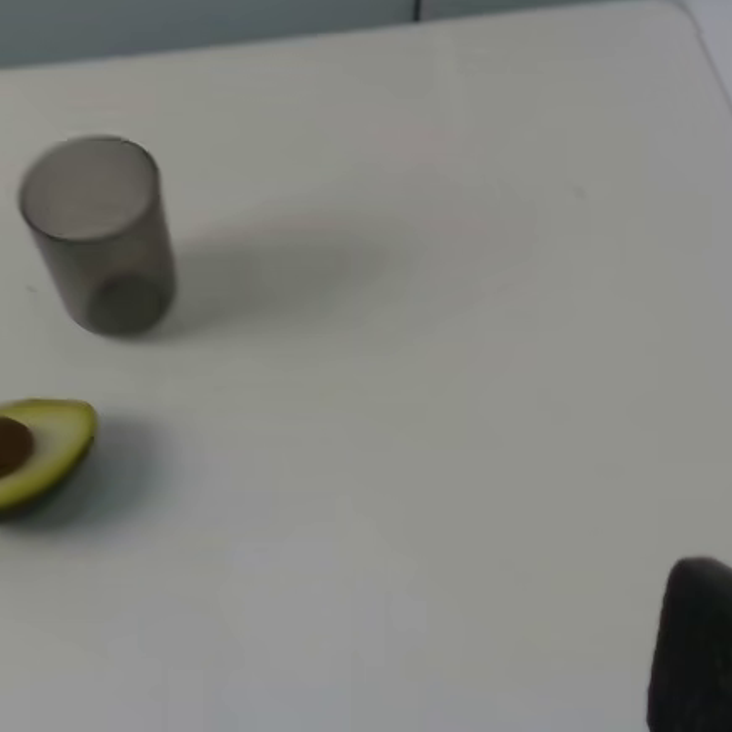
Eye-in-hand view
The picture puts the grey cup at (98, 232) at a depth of 0.502 meters.
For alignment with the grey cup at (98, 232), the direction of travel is left.
